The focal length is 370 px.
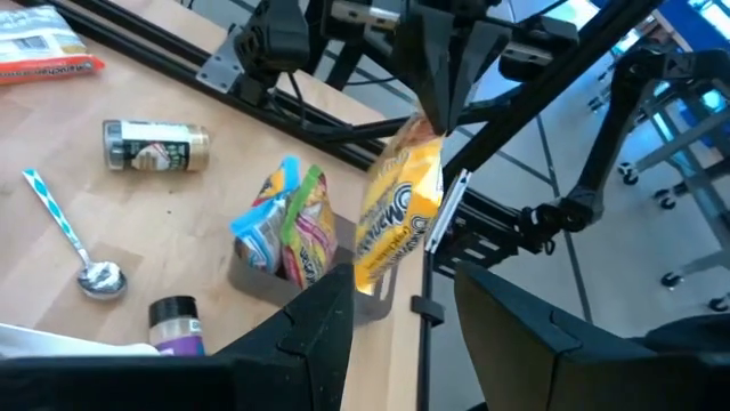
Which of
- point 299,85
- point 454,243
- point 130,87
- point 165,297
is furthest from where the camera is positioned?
point 454,243

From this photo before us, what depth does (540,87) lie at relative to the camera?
498 mm

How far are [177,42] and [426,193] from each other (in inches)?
21.85

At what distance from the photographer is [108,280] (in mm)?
364

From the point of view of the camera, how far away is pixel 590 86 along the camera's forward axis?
476.6 cm

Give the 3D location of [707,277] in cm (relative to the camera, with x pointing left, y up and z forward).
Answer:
(-271.1, -54.6, 291.6)

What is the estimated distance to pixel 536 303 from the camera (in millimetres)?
77

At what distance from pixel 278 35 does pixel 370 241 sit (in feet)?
1.25

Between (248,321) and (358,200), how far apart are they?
268 mm

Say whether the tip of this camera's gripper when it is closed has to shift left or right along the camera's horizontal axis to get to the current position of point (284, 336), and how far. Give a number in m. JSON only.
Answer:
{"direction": "left", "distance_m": 0.025}

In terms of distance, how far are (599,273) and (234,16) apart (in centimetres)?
283.0

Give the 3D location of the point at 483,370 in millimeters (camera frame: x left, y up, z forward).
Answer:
(-27, -38, 86)

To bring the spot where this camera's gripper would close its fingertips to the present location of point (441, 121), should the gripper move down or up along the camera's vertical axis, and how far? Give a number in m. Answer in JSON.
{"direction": "up", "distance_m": 0.077}

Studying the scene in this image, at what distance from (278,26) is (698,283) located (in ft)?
12.38

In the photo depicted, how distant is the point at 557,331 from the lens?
64 millimetres

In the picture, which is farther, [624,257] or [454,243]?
[624,257]

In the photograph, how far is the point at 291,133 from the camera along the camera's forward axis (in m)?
0.62

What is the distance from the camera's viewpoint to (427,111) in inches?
10.04

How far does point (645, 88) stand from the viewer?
528mm

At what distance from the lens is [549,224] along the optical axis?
0.72m

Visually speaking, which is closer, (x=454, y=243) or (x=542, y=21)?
(x=542, y=21)

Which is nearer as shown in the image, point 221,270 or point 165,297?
point 165,297

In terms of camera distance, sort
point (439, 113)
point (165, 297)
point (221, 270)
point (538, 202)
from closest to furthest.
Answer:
point (439, 113), point (165, 297), point (221, 270), point (538, 202)

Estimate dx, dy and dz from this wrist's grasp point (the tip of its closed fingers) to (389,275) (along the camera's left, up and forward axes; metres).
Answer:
(-0.018, -0.066, 0.369)

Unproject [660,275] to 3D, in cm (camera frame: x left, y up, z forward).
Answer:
(-232.6, -52.5, 290.0)

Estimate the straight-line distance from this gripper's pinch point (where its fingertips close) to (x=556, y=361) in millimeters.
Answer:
55

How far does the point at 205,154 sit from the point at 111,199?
11.7 centimetres
